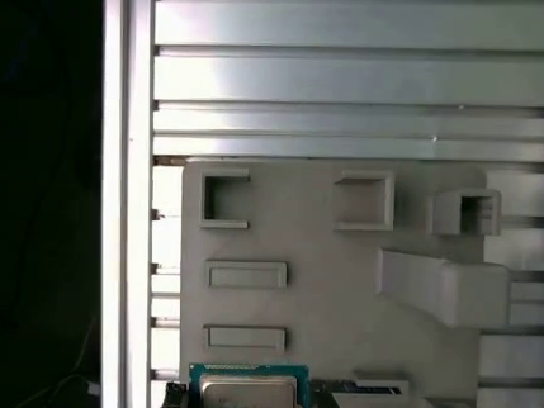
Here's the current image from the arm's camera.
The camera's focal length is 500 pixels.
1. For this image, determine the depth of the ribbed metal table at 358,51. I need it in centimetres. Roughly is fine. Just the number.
38
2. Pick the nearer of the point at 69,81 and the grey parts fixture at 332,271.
grey parts fixture at 332,271
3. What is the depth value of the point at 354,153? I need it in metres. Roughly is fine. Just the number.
0.38
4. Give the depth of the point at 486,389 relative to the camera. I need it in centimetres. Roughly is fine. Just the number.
37
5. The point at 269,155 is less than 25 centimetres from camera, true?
Nope.
